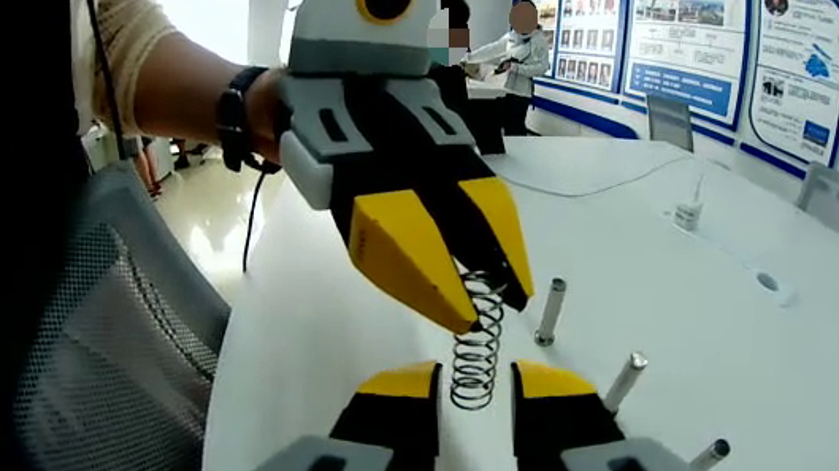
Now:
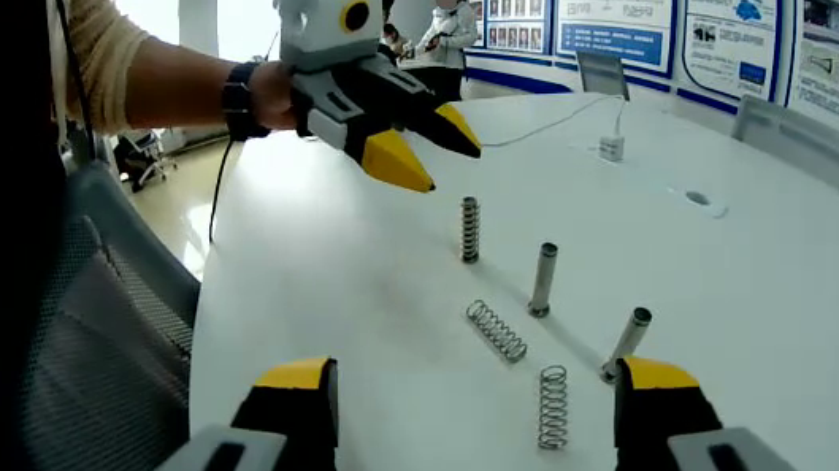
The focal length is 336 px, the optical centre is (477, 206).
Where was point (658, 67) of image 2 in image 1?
[725, 118]
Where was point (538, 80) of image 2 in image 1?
[604, 117]
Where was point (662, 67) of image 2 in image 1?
[728, 118]
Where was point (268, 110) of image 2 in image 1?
moved
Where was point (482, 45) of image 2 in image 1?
[551, 75]
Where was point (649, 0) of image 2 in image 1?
[721, 47]
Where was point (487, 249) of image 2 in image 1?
[558, 330]
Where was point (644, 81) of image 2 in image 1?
[710, 132]
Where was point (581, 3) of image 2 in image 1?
[653, 44]
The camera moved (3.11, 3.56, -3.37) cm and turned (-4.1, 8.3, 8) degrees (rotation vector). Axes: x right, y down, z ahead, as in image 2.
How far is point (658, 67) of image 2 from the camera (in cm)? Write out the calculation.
Same point in image 1: (725, 118)
Lens distortion: too large to triangulate
Depth ≈ 194.7 cm
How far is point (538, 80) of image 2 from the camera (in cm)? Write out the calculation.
Same point in image 1: (604, 117)
Lens distortion: too large to triangulate
Depth ≈ 306.1 cm
